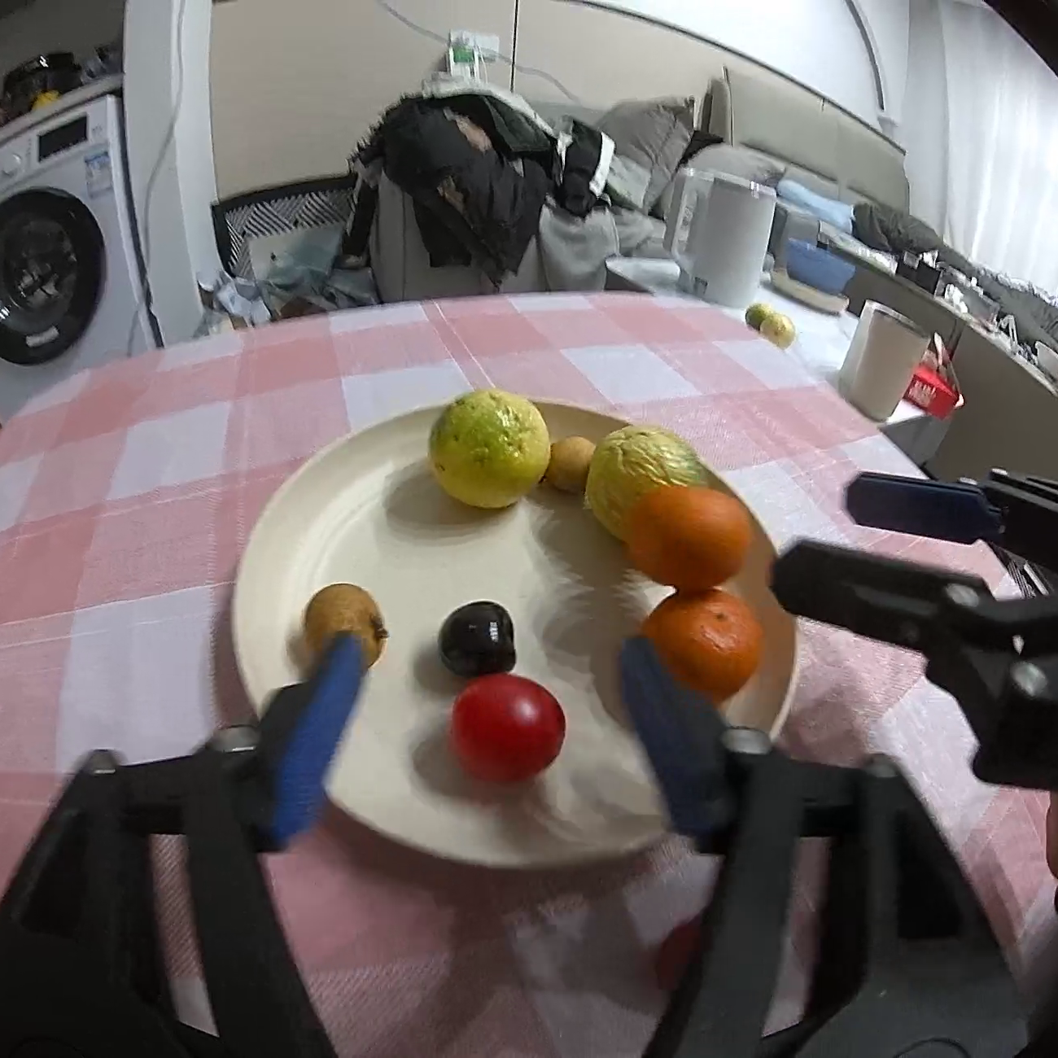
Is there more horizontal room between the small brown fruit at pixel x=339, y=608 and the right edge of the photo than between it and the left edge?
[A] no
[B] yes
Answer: B
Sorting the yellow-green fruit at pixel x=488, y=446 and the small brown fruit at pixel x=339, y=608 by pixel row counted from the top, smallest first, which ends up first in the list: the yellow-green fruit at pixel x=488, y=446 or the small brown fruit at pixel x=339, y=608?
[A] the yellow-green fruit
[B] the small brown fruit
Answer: A
